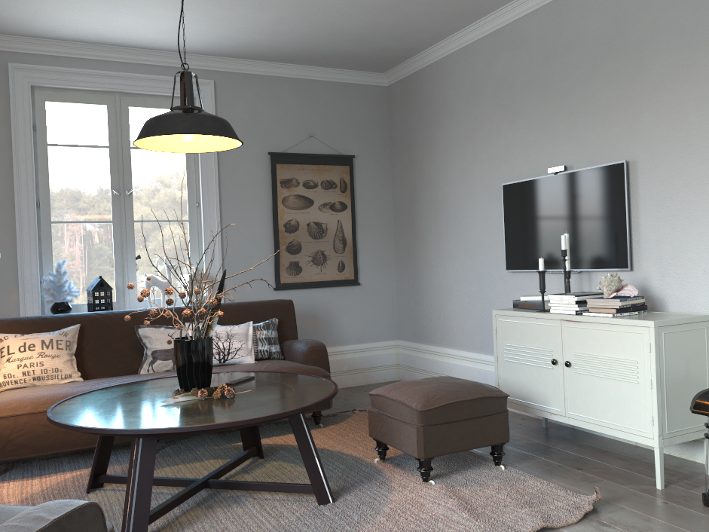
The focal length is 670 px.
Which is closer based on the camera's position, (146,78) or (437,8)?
(437,8)

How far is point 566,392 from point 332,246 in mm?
2733

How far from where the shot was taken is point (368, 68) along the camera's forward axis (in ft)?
18.8

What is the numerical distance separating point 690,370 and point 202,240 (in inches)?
142

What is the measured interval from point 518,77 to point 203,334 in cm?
274

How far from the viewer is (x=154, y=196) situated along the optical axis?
5.16m

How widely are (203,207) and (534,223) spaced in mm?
2547

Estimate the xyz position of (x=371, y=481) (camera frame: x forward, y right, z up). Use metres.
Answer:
(3.25, 0.08, -1.05)

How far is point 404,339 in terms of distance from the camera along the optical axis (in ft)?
19.5

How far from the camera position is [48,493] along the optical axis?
10.8 ft

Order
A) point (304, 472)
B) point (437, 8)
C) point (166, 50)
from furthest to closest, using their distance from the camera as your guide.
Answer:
point (166, 50) > point (437, 8) > point (304, 472)

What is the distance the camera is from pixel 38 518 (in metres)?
1.48

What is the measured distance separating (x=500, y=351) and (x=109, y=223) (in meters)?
3.01

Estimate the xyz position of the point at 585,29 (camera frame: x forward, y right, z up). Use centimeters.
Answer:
(392, 136, 139)

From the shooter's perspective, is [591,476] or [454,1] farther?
[454,1]

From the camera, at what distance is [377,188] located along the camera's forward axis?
19.6 ft

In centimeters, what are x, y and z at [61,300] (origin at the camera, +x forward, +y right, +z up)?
(470, -205, -24)

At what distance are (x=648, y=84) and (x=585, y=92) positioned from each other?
0.44 m

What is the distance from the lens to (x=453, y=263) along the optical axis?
17.2 ft

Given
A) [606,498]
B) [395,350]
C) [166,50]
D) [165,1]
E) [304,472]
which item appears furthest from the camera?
[395,350]

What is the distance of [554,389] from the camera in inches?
139

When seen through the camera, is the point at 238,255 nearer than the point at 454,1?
No

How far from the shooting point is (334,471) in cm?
343
